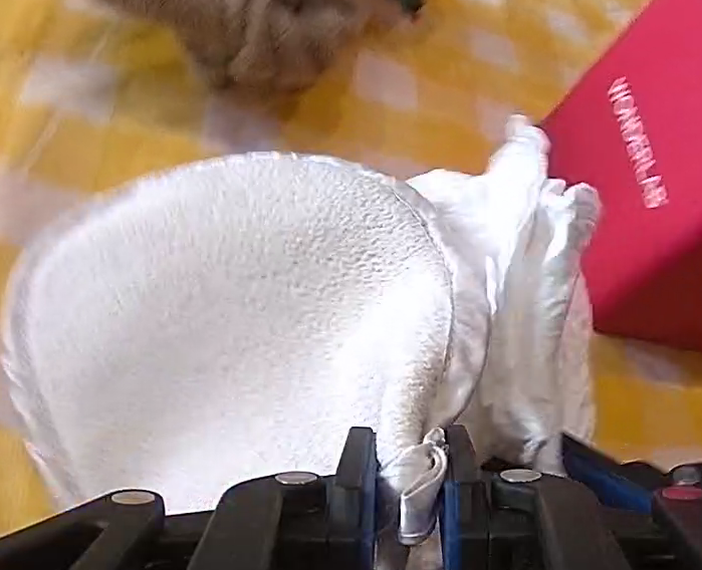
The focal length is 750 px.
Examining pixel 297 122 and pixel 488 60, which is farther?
pixel 488 60

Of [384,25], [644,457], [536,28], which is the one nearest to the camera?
[644,457]

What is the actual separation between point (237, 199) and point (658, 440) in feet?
0.654

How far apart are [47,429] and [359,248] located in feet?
0.271

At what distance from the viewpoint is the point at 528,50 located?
38.2 cm

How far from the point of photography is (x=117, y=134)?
9.58 inches

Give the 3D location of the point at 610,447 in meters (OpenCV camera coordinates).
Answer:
(0.097, 0.062, 0.265)

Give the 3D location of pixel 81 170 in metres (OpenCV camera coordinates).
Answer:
(-0.088, -0.037, 0.231)

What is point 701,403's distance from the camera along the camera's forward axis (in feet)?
0.982

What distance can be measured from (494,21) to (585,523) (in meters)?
0.347

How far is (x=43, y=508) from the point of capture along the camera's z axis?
17.5cm

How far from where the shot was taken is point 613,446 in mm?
266

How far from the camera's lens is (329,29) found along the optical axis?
0.781 ft

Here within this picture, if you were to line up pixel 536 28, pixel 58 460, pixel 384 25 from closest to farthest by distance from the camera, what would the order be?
pixel 58 460 < pixel 384 25 < pixel 536 28

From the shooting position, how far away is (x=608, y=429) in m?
0.269

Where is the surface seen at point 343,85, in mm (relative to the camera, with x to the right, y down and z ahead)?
(-4, -83, 304)

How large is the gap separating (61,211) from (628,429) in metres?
0.219

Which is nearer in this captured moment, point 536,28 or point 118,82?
point 118,82

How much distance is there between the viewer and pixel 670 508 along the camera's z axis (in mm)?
87

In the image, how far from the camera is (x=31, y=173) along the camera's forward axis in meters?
0.223

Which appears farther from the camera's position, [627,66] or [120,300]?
[627,66]

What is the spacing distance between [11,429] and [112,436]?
4.2 centimetres
